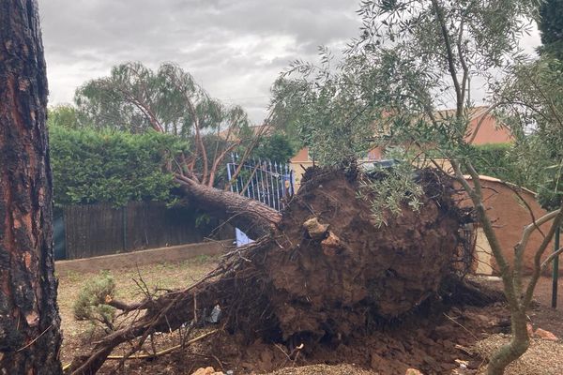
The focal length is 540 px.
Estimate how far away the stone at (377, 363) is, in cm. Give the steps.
Endpoints: (377, 354), (378, 371)
Actual span: about 14.8 cm
Span in pixels = sqrt((378 - 377)^2 + (371 - 354)^2) = 17 px
Depth = focal length * actual span / span in pixels = 540 * 14.8 / 17 = 470.1 cm
